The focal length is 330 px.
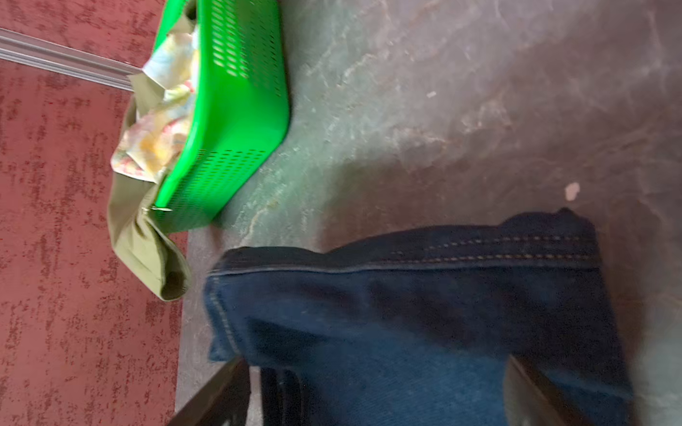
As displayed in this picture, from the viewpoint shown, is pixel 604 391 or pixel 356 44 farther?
pixel 356 44

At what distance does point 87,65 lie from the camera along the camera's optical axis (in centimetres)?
61.5

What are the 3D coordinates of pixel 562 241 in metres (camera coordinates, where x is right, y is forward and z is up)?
(0.088, 0.122, -0.011)

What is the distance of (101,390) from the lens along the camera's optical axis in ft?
2.048

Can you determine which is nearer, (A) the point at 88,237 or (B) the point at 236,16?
(B) the point at 236,16

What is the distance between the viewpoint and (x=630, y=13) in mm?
114

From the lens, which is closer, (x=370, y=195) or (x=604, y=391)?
(x=604, y=391)

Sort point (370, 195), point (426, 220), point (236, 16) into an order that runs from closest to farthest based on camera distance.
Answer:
point (426, 220)
point (370, 195)
point (236, 16)

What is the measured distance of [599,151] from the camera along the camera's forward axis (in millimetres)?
123

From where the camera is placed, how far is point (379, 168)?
23.1 centimetres

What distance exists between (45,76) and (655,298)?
834mm

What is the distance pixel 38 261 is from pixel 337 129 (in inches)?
23.32

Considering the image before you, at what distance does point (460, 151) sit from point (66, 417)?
74.0 centimetres

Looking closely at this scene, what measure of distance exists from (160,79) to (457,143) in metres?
0.424

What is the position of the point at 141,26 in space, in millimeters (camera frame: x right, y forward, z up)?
(-313, 532, 278)

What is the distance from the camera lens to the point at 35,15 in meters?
0.513

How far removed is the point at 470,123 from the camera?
0.172 metres

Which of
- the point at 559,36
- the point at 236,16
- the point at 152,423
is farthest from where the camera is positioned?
the point at 152,423

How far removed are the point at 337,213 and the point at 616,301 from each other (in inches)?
7.43

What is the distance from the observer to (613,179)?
0.119 m

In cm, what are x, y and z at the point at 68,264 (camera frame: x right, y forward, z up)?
(-45.6, 60.8, -7.8)

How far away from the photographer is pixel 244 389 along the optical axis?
0.098 meters

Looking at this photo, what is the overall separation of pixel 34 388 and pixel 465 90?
748 mm
